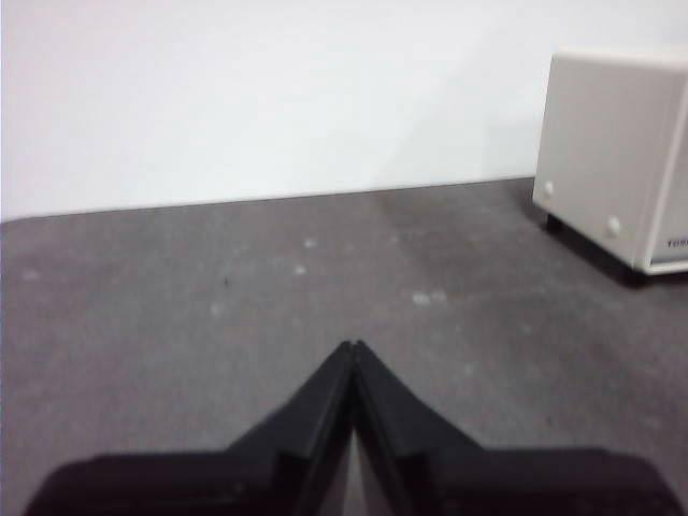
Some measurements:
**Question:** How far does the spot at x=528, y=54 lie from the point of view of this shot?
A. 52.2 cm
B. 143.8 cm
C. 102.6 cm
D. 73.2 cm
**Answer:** D.

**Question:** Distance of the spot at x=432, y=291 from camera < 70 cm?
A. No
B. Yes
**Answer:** B.

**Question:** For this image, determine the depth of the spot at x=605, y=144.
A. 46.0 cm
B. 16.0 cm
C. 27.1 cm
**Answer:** A.

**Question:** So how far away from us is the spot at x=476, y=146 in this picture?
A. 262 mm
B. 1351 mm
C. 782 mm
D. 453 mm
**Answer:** C.

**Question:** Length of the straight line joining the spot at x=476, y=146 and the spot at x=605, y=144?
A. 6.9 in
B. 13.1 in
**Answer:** B.

